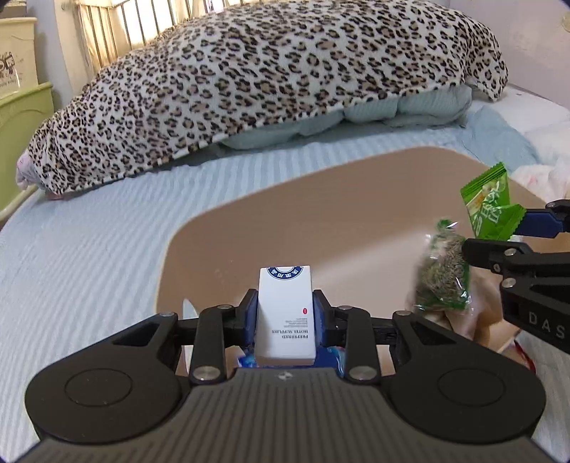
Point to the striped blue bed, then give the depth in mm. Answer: column 89, row 256, 374 mm
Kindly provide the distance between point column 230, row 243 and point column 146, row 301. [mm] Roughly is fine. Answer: about 146 mm
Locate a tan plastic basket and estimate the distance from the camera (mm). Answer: column 321, row 199, 256 mm
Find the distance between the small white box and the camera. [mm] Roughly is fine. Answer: about 123 mm
